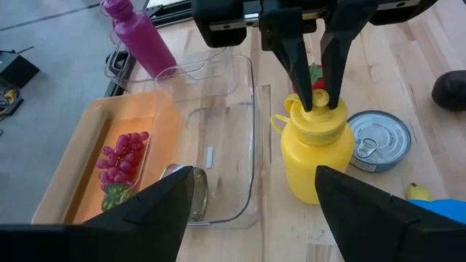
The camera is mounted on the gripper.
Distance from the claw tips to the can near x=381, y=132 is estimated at 29 centimeters.
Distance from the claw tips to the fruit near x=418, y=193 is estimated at 28 centimeters.
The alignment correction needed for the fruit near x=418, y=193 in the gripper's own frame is 21 centimeters to the right and 11 centimeters down.
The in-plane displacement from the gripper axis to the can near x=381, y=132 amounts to 19 centimeters to the right and 5 centimeters down.
